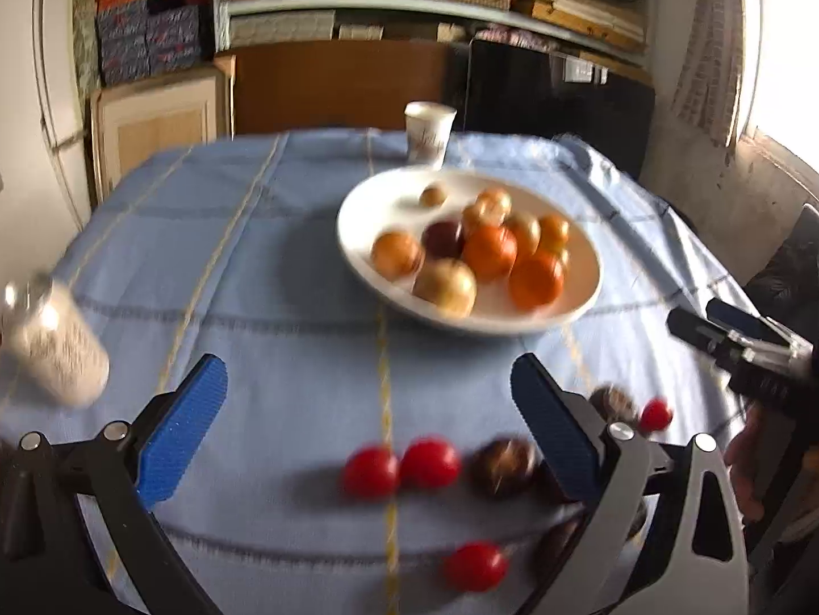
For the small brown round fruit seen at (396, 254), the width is 41mm.
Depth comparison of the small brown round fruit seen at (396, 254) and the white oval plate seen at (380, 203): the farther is the white oval plate.
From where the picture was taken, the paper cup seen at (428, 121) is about 448mm away.
